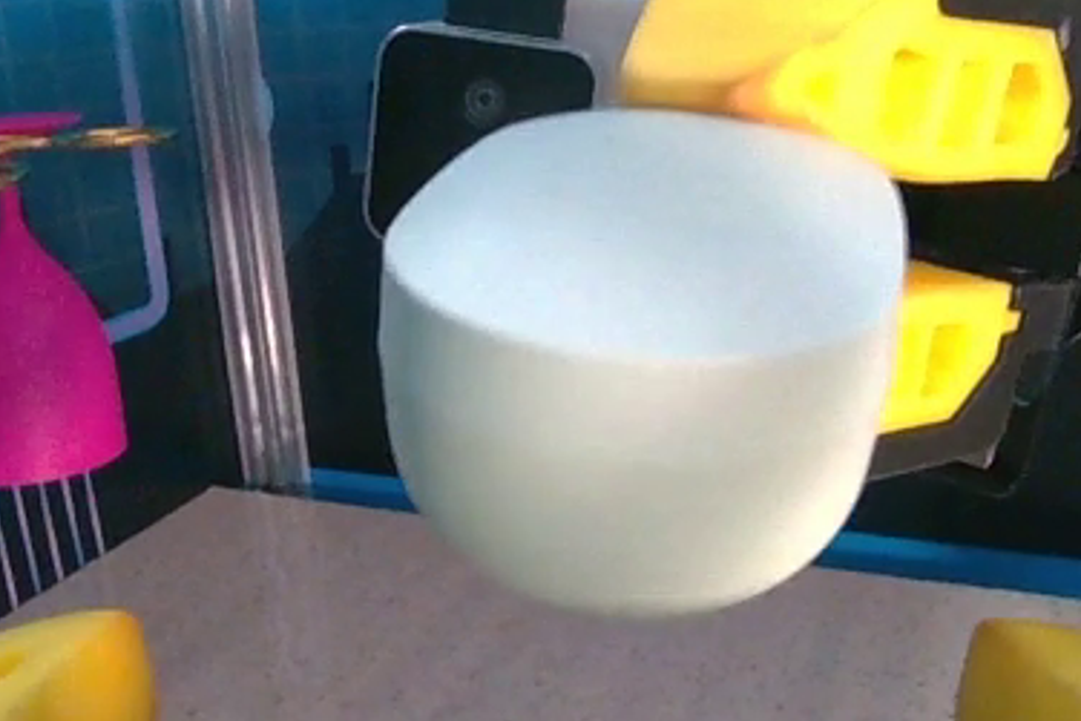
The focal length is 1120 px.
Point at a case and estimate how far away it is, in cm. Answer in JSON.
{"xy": [636, 360], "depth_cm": 8.2}
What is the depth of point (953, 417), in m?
0.151
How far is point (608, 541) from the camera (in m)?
0.086
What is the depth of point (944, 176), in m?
0.135
